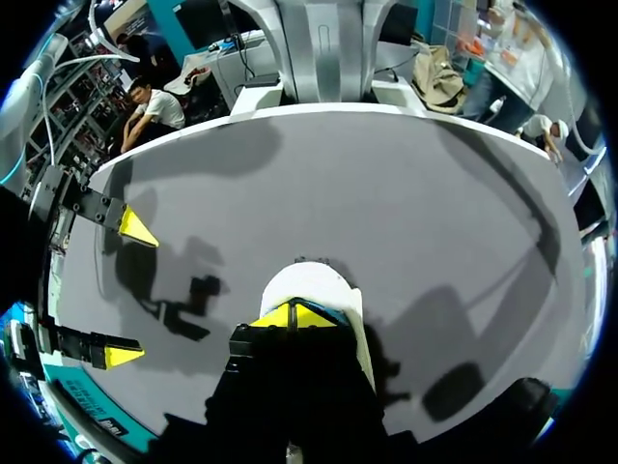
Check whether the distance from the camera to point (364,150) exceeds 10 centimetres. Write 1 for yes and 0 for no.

1

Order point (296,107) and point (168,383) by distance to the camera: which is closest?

Point (168,383)

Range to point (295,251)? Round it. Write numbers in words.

Twenty-four centimetres

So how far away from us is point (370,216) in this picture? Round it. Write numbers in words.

Twenty-four centimetres

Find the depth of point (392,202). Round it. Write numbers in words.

Twenty-four centimetres

